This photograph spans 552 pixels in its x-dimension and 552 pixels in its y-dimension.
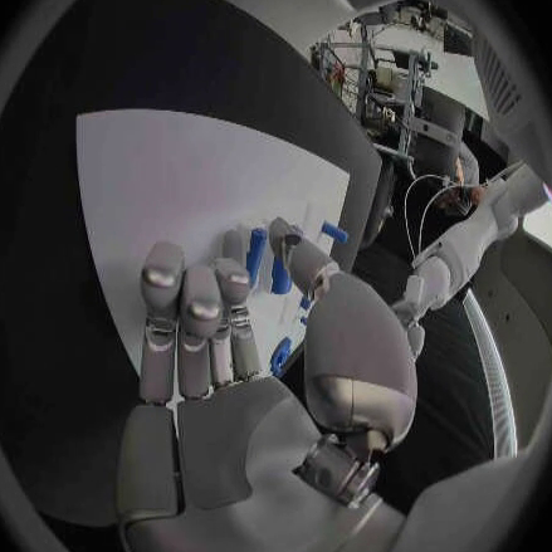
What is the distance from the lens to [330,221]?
0.981 feet

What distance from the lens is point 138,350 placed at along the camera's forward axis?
4.01 inches

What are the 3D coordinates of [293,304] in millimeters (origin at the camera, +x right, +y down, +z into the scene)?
(33, 43, 309)

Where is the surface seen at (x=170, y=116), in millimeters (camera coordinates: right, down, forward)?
(-59, -75, 68)

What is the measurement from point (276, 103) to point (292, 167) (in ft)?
0.188

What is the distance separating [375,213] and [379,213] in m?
0.042

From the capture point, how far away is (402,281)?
198.5 cm

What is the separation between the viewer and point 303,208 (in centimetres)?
21.2

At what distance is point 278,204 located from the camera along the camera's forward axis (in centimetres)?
17.1

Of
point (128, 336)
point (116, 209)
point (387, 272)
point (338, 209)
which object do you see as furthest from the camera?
point (387, 272)

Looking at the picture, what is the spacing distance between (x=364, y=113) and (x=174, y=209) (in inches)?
56.37

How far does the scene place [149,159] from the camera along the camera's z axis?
2.73 inches

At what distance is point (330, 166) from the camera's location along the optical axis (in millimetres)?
229

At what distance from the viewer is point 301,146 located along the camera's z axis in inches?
6.61

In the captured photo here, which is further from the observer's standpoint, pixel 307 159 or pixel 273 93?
pixel 307 159

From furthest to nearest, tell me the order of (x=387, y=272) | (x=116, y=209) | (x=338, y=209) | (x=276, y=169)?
(x=387, y=272)
(x=338, y=209)
(x=276, y=169)
(x=116, y=209)

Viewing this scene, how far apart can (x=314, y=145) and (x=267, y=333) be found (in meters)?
0.234

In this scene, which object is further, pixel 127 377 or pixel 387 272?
pixel 387 272

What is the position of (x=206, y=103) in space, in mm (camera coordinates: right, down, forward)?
(-42, -90, 81)

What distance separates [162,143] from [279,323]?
270 mm

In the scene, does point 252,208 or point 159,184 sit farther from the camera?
point 252,208

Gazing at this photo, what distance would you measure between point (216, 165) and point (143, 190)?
0.169ft

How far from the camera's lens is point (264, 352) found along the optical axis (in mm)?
297
